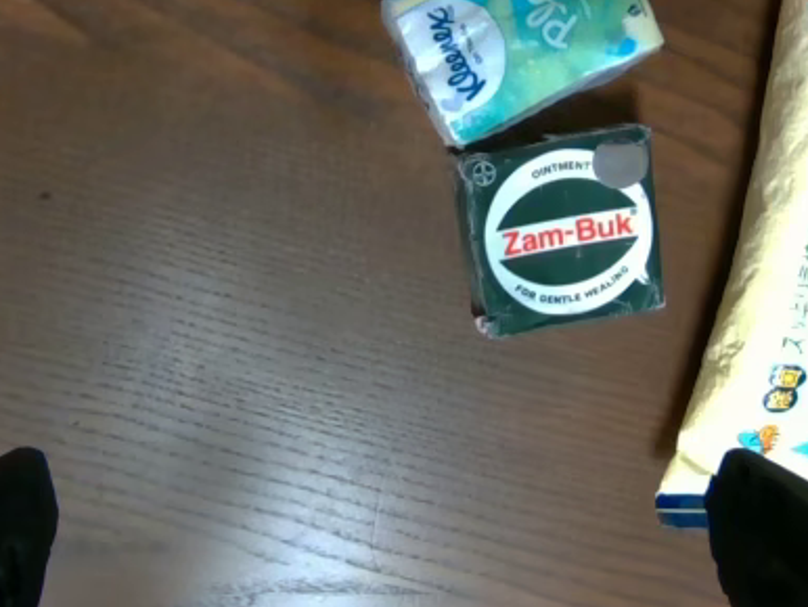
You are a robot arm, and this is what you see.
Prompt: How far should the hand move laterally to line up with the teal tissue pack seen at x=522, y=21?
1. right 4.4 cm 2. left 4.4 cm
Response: 1

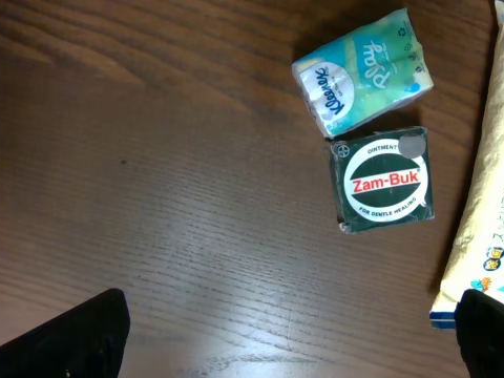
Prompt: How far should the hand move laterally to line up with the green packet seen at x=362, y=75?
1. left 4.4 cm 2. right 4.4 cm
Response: 2

